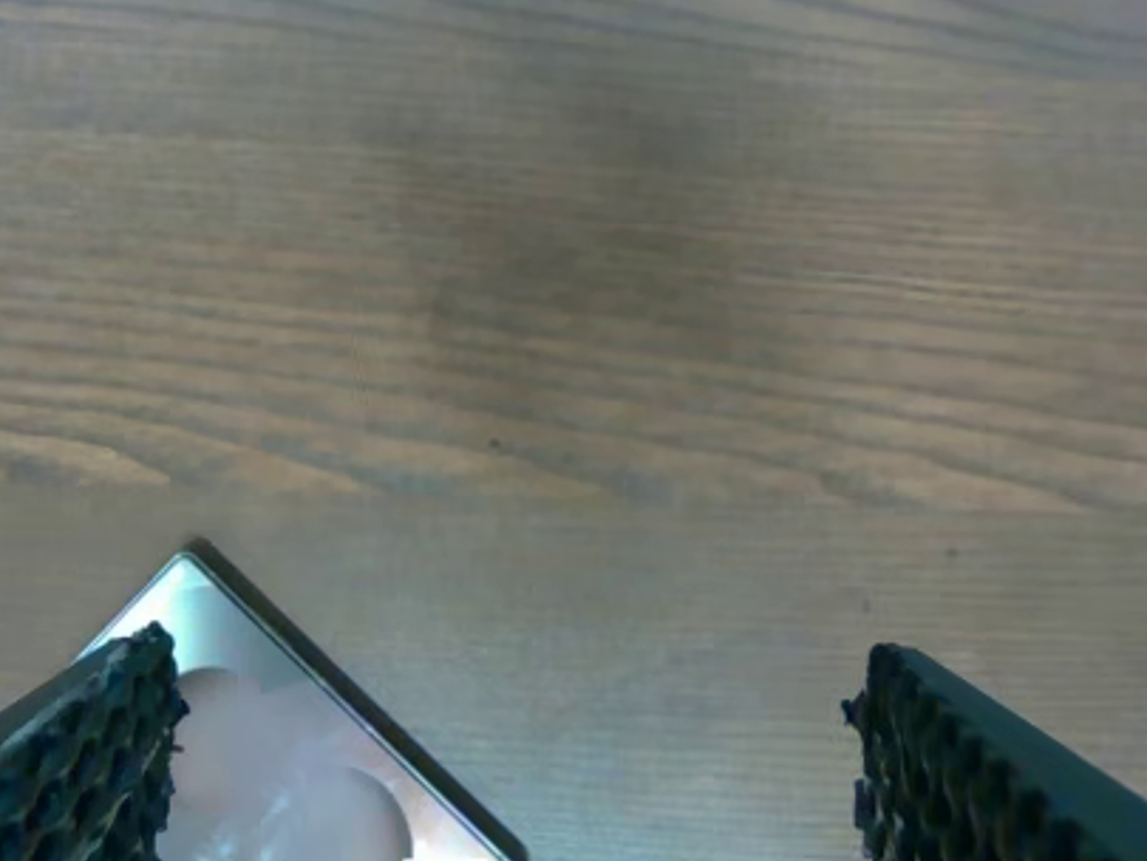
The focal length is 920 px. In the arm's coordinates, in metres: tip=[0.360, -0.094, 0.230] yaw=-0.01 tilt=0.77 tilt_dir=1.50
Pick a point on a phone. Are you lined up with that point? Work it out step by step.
Phone: pixel (315, 800)
Going straight down, the gripper lands at: (497, 675)
Gap right in the image ≈ -0.058 m
Gap up in the image ≈ -0.040 m
Image right, in the arm's axes = (cos(yaw), sin(yaw)) = (cos(-0.01), sin(-0.01)) = (1.000, -0.010)
Image up, in the arm's axes = (-sin(yaw), cos(yaw)) = (0.010, 1.000)
Move = gap right * image right + gap up * image up = -0.058 * (1.000, -0.010) + (-0.040) * (0.010, 1.000) = (-0.058, -0.039) m
Goal = tip + move = (0.360, -0.094) + (-0.058, -0.039) = (0.302, -0.133) m
Distance to move = sqrt((-0.058)^2 + (-0.039)^2) = 0.070 m
Lined up (within 0.02 m)? 0.070 >= 0.02, so no
